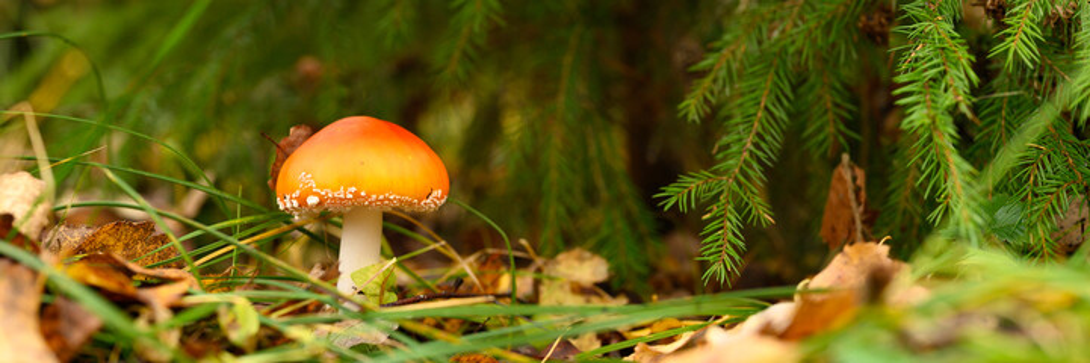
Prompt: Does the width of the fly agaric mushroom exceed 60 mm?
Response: Yes

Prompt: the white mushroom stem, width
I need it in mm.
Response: It measures about 21 mm.

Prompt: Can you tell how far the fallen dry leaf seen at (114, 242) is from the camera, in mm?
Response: It's 472 mm away.

